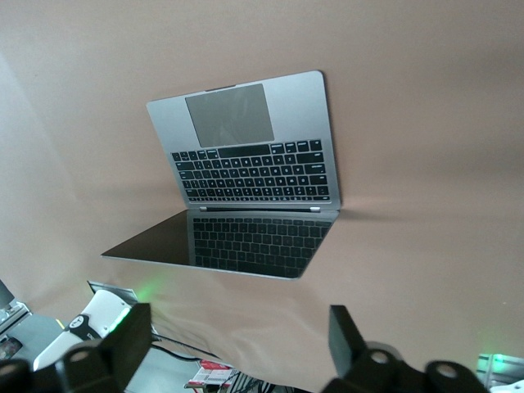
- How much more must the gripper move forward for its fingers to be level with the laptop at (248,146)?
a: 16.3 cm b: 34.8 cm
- b
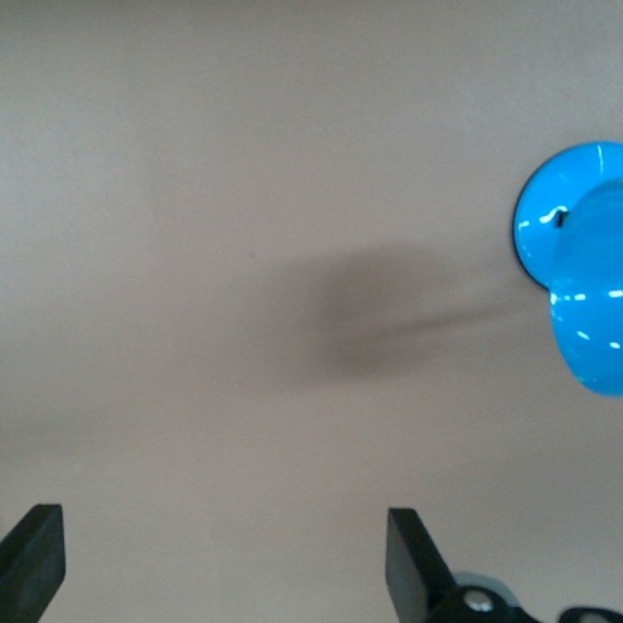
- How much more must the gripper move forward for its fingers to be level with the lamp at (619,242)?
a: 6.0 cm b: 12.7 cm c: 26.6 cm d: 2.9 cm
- b
